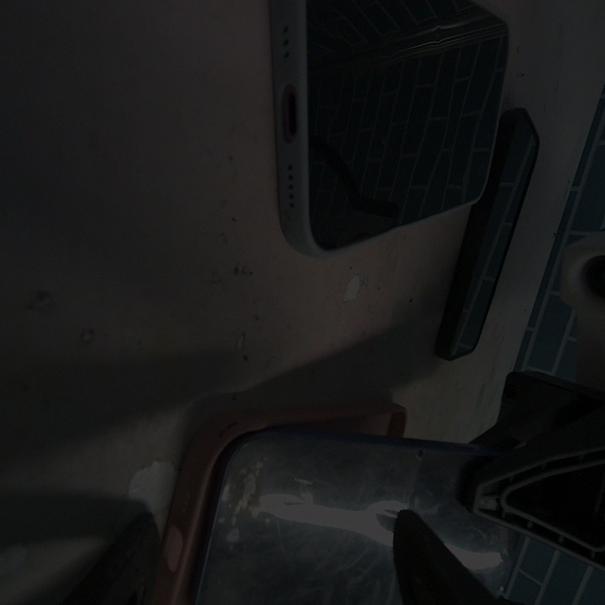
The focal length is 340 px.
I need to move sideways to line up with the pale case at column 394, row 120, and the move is 41 millimetres right.
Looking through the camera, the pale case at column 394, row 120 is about 112 millimetres away.
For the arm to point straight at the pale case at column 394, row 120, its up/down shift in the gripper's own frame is 95 millimetres up.
